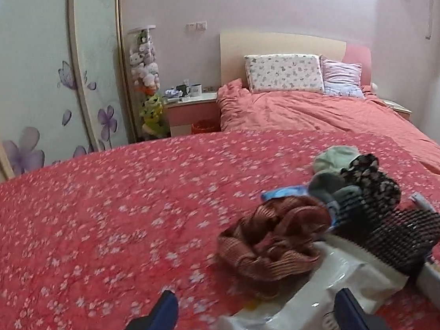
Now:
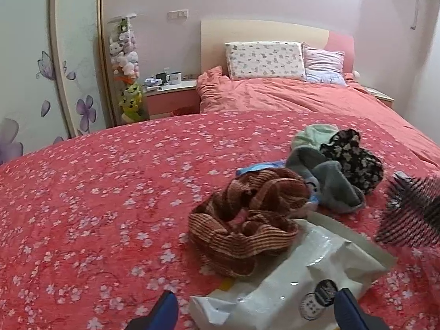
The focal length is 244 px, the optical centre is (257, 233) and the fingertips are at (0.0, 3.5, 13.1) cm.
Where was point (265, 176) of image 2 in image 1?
[289, 204]
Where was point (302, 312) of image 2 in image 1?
[322, 329]
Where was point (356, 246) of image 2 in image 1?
[371, 267]
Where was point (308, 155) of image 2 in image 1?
[329, 180]
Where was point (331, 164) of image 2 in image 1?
[351, 189]
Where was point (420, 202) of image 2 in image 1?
[435, 223]
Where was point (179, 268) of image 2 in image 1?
[207, 288]
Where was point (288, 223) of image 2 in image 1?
[310, 249]
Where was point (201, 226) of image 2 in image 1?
[230, 250]
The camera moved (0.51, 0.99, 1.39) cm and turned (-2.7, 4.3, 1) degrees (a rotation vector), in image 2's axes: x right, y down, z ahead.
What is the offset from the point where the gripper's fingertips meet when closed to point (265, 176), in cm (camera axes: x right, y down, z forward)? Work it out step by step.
Match in image 1: (289, 204)
Lens distortion: small
With the camera's turn undone = (289, 204) rotated by (2.7, -4.3, -1) degrees = (270, 192)
Parallax in y = 192 - 176 = 16 px
Pixels from centre = 192 - 233 = -41 px
Depth = (focal length * move down - pixels from centre * move ahead) / parallax = (244 * 0.99 - (-41) * 1.39) / 16 = (241.56 - (-56.99)) / 16 = 298.55 / 16 = 18.7 cm
Right of the camera = (x - centre x) * depth / focal length = (265 - 257) * 18.7 / 244 = 0.6 cm
Down from the camera = (y - centre y) * depth / focal length = (176 - 233) * 18.7 / 244 = -4.4 cm
From the fingertips = (right, down, depth) - fingertips = (0.6, -4.4, 18.7) - (0.0, 3.5, 13.1) = (0.6, -7.9, 5.6) cm
Between the fingers? no
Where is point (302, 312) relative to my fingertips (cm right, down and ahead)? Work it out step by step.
Match in image 1: (322, 329)
Lens distortion: too large to triangulate
Depth by eye ~ 13.9 cm
Right of the camera ~ 2.7 cm
Down from the camera ~ 4.7 cm
From the fingertips = (right, down, depth) - fingertips = (2.7, 4.7, 13.9) - (0.0, 3.5, 13.1) = (2.7, 1.2, 0.8) cm
Between the fingers? maybe
